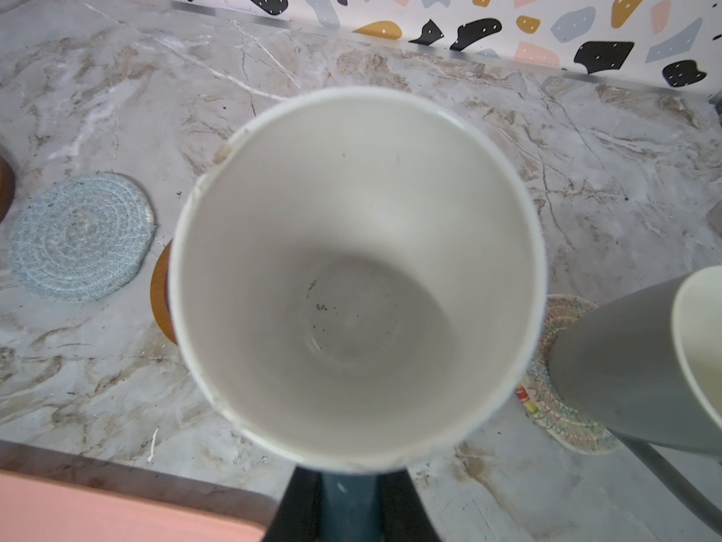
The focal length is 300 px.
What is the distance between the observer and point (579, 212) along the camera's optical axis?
0.289m

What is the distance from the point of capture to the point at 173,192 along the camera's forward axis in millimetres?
257

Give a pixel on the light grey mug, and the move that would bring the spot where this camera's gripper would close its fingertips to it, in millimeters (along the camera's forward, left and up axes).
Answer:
(626,375), offset (64, -138, 0)

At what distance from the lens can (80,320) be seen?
21.7 cm

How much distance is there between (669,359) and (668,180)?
0.271m

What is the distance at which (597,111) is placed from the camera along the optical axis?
33.6 centimetres

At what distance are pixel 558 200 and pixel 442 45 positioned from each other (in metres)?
0.231

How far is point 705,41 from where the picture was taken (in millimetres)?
342

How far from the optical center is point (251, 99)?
0.299 metres

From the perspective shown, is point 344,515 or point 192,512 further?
point 192,512

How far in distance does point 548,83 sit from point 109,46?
0.472 m

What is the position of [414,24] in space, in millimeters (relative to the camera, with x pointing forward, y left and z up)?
(360, -63, 273)

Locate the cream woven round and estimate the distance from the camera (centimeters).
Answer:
(552, 408), 22.3 centimeters

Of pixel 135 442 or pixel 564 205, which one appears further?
pixel 564 205

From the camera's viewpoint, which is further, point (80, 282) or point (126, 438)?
point (80, 282)

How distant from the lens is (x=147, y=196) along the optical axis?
0.254 metres

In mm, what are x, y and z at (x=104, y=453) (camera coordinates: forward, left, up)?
(192, 167, -111)

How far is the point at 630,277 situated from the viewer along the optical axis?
27.1cm

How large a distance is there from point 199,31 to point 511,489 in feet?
1.598
